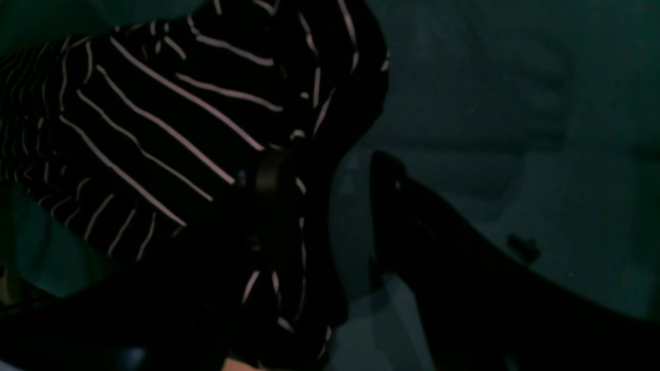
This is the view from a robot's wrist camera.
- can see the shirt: Yes.
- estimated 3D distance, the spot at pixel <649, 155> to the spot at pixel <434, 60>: 12.1 centimeters.
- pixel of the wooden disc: Not in frame.
